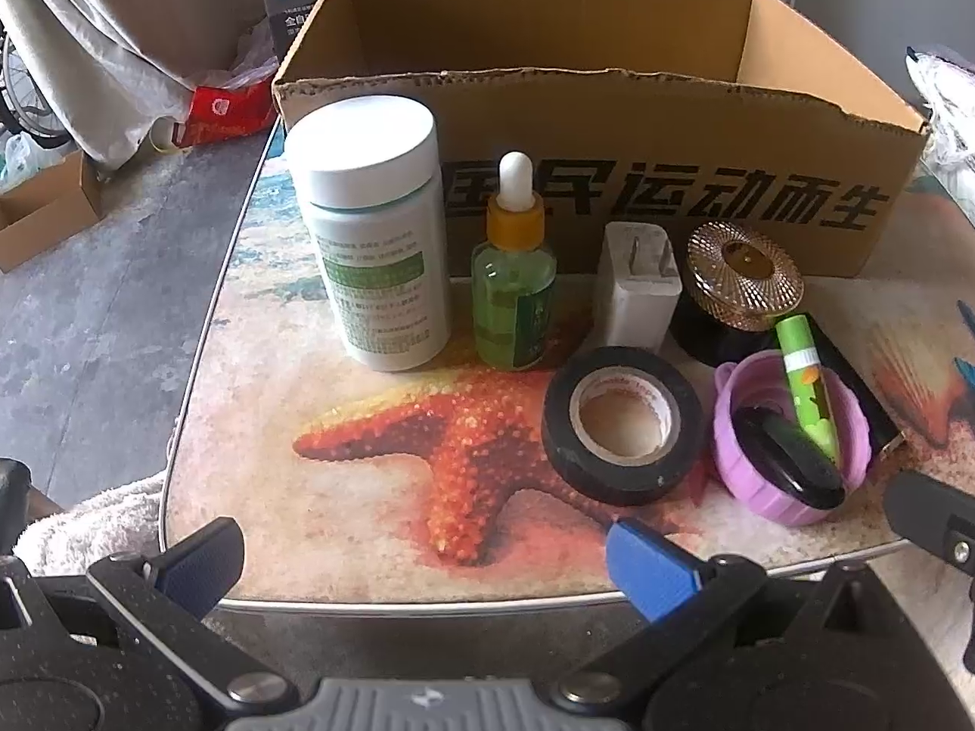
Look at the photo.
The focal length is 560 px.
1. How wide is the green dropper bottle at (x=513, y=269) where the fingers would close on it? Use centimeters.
3.2
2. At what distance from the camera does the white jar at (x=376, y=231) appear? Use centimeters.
18.5
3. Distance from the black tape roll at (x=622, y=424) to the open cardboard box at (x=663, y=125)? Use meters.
0.125
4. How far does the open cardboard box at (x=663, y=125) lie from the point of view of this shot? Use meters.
0.196
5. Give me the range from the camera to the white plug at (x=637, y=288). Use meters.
0.205
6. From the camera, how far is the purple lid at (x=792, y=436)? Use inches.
7.3
